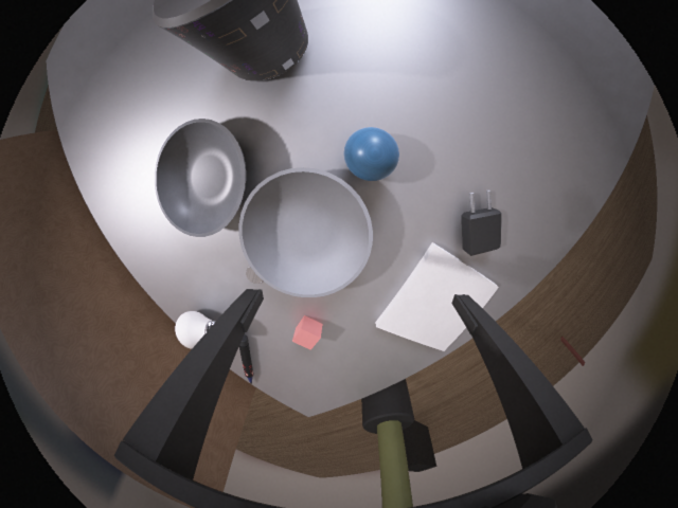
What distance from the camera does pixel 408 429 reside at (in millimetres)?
1819

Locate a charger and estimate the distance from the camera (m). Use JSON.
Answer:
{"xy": [481, 228], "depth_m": 0.167}

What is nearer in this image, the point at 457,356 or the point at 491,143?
the point at 491,143

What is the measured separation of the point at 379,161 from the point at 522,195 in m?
0.167

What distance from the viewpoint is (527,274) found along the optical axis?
0.202m

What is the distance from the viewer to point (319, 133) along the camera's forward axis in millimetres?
160

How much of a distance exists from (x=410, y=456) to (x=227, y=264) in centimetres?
256.6

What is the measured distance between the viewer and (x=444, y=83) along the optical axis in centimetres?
13.6

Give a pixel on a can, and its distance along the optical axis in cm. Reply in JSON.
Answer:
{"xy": [243, 40], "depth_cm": 7.5}

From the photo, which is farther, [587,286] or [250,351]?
[587,286]

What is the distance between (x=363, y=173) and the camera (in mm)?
141

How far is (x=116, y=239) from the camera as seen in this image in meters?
0.199

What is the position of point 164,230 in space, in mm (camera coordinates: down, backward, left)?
(-26, -193, 193)

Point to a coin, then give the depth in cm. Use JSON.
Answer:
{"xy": [252, 276], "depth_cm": 20.8}

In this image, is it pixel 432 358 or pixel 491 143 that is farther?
pixel 432 358

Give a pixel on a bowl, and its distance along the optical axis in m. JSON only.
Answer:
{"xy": [305, 232], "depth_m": 0.187}

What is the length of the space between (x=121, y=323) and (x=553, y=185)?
806 millimetres

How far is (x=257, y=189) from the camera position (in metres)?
0.153

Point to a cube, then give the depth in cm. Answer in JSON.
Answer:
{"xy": [307, 332], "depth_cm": 20.8}

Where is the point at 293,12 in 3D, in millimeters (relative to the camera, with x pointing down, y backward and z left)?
(-149, -76, 28)

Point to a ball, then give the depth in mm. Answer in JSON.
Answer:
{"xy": [371, 153], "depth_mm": 129}

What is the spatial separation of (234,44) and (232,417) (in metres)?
0.672

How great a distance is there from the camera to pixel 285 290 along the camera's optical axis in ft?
0.608
